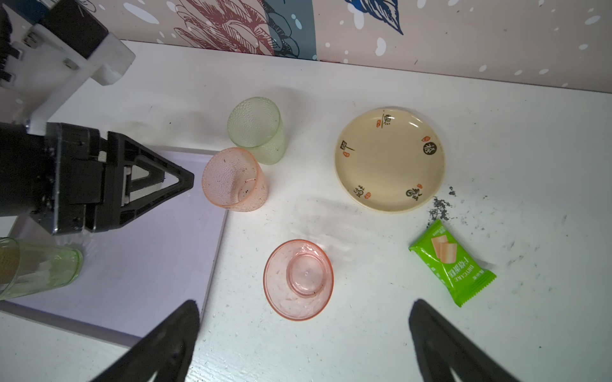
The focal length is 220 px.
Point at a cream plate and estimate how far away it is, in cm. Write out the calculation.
Position in the image: (389, 153)
Edges: (335, 160), (444, 160)
Size in pixels = 444 - 335 = 109 px
Physical size: about 14.9 cm
Distance from the camera = focal length * physical size / size in pixels = 220 * 14.9 / 109 = 30.1 cm
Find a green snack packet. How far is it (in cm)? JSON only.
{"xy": [436, 247], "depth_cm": 26.5}
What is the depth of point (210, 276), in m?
0.306
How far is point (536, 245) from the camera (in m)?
0.265
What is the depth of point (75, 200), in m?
0.139
